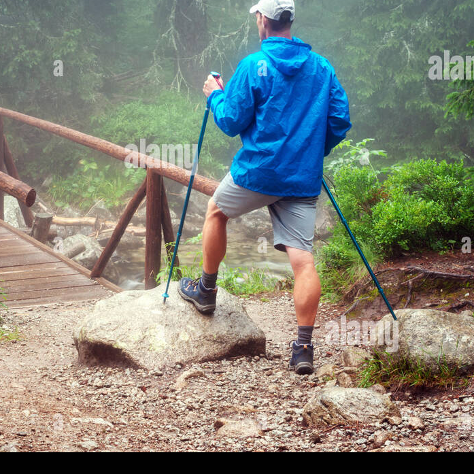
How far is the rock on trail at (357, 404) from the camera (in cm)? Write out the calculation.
Opposite edges: (301, 414), (399, 409)
Real size ≈ 39.1 cm
Size in pixels = √((399 - 301)² + (414 - 409)²) = 98 px
Focal length ≈ 710 px
Depth = focal length × real size / size in pixels = 710 × 39.1 / 98 = 283.3 cm
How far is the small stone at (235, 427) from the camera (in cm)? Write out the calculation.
Opposite edges: (215, 428), (261, 429)
Real size ≈ 19.1 cm
Size in pixels = √((261 - 215)² + (429 - 428)²) = 46 px
Depth = focal length × real size / size in pixels = 710 × 19.1 / 46 = 294.8 cm
